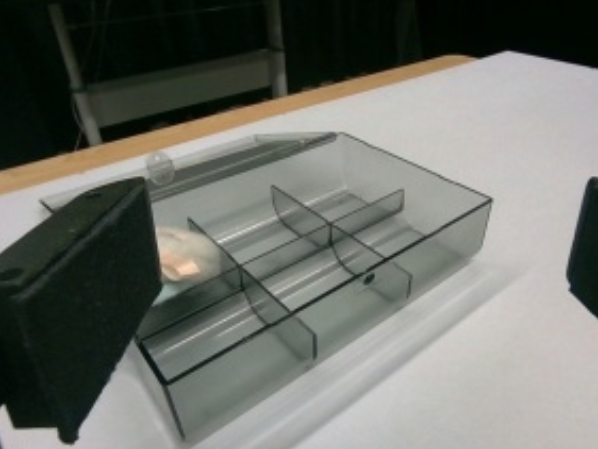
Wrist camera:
which nearer the box seen at x=305, y=252 vs the spot at pixel x=352, y=30 = The box seen at x=305, y=252.
distance camera to the spot at pixel x=394, y=222 = 0.293 metres.
camera depth of the spot at pixel x=454, y=124 = 0.440 metres.
